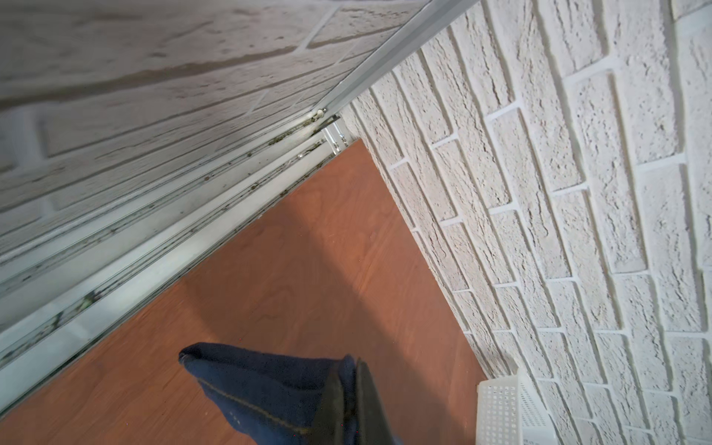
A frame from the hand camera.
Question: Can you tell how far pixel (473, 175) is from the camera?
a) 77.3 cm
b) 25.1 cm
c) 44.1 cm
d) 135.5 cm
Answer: c) 44.1 cm

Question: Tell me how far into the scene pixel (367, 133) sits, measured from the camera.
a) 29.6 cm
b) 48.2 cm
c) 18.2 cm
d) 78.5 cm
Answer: b) 48.2 cm

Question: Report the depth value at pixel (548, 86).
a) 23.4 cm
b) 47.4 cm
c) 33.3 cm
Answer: c) 33.3 cm

